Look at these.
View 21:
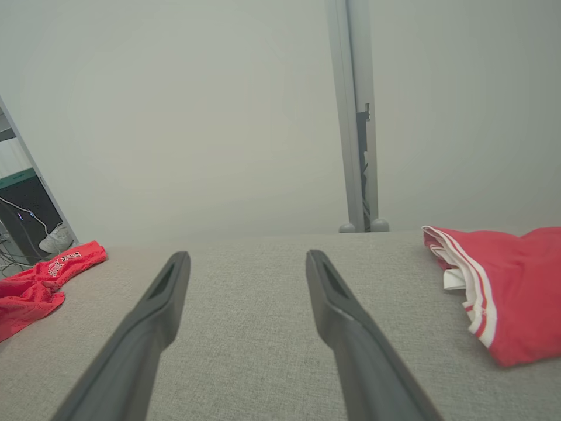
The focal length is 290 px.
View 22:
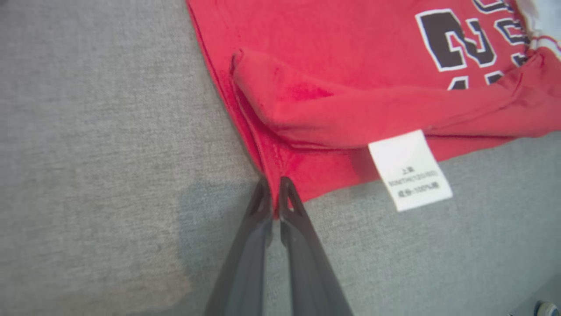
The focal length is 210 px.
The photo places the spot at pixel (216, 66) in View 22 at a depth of 97 millimeters.
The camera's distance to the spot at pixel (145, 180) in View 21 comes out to 786 millimeters.
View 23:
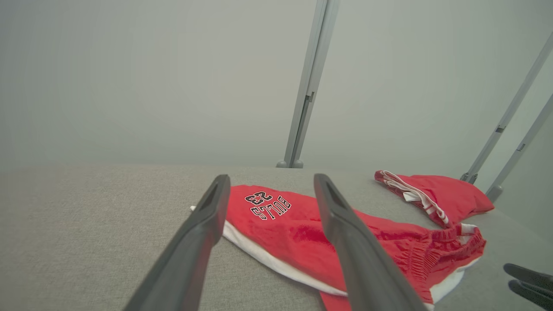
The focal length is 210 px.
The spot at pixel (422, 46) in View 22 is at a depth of 133 millimeters.
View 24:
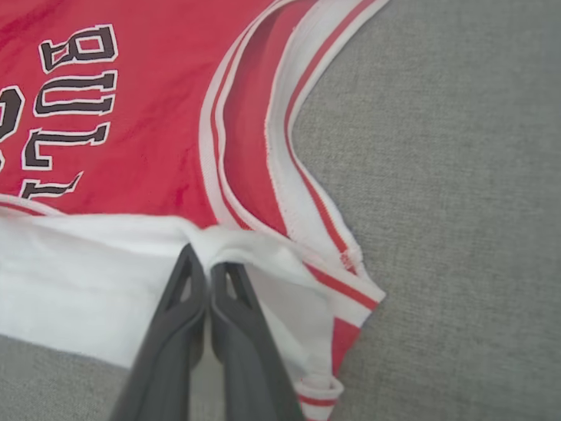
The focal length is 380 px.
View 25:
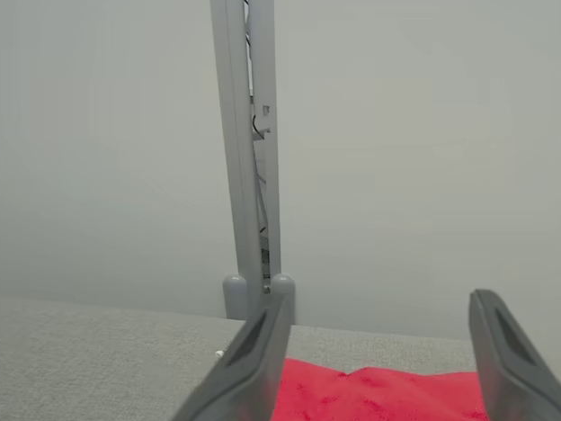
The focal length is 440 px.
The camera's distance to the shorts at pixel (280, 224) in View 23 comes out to 239 millimeters.
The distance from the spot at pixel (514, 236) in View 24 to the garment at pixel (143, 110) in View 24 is 160 millimeters.
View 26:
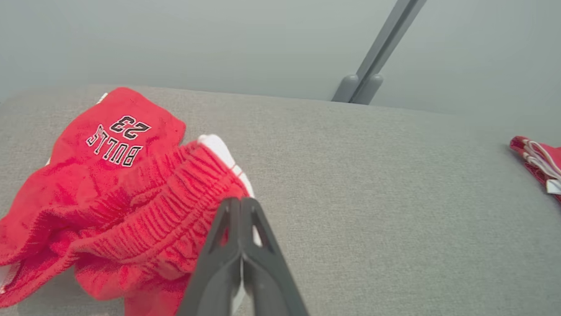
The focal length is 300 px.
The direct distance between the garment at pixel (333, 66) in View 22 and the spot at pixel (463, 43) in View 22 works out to 108 millimeters.
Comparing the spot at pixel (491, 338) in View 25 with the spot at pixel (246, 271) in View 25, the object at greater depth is the spot at pixel (246, 271) in View 25.
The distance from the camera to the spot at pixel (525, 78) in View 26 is 873 millimeters.
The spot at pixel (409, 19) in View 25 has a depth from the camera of 521 millimeters.
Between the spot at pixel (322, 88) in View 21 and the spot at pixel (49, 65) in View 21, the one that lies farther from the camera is the spot at pixel (49, 65) in View 21.
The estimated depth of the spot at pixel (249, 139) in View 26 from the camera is 376 millimeters.
